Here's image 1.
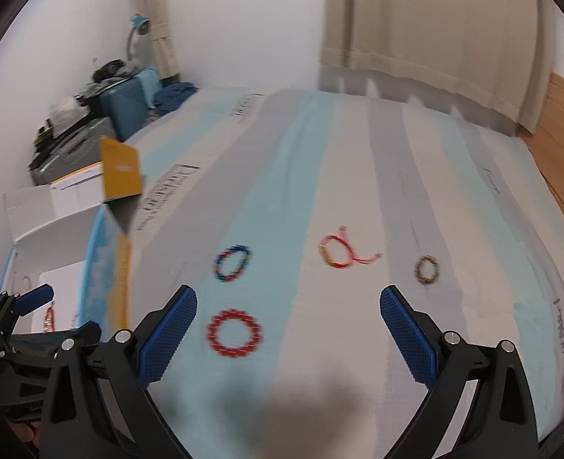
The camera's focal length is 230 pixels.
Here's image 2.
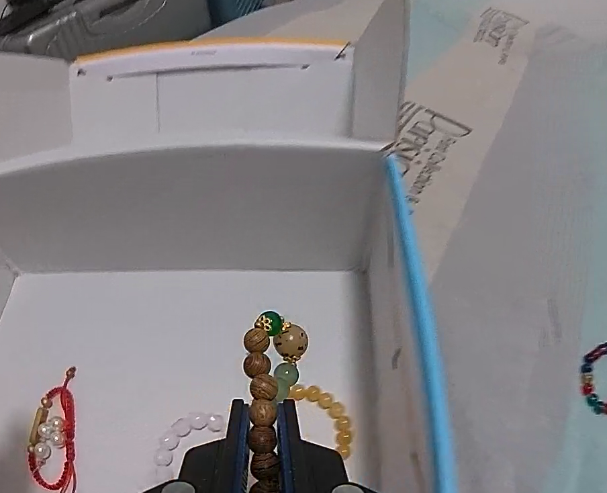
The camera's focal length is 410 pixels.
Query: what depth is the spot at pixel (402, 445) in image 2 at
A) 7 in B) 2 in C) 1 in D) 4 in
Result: A
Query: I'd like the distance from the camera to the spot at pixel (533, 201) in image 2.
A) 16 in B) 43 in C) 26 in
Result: A
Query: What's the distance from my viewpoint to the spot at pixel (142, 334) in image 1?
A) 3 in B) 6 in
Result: A
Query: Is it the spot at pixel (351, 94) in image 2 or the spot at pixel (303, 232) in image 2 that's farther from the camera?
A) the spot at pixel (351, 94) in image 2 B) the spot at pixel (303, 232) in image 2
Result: A
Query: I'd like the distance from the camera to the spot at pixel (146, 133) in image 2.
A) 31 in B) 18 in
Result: B
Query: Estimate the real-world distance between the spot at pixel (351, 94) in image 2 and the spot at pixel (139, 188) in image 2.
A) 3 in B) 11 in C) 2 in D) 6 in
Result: B
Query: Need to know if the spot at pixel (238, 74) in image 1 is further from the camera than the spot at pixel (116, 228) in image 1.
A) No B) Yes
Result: B
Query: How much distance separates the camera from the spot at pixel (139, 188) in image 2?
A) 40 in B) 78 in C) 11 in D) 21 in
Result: C
